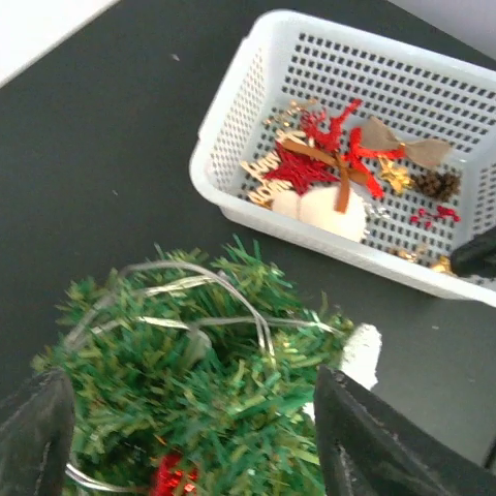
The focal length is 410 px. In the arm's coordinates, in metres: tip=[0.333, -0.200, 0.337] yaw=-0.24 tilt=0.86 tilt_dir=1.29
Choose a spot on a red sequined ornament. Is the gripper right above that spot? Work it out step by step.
Red sequined ornament: pixel (167, 477)
Going straight down, the gripper lands at: (189, 402)
Offset right in the image ≈ -0.007 m
Offset up in the image ≈ -0.025 m
Image right, in the arm's axes = (cos(yaw), sin(yaw)) = (cos(-0.24), sin(-0.24)) = (0.971, -0.238)
Image up, in the arm's axes = (-sin(yaw), cos(yaw)) = (0.238, 0.971)
Move = offset right × image right + offset up × image up = -0.007 × (0.971, -0.238) + (-0.025) × (0.238, 0.971) = (-0.013, -0.023) m
Target = tip + move = (0.333, -0.200) + (-0.013, -0.023) = (0.320, -0.223) m
Distance to move = √((-0.013)² + (-0.023)²) = 0.026 m
Lined up (within 0.02 m)? 0.026 ≥ 0.02, so no
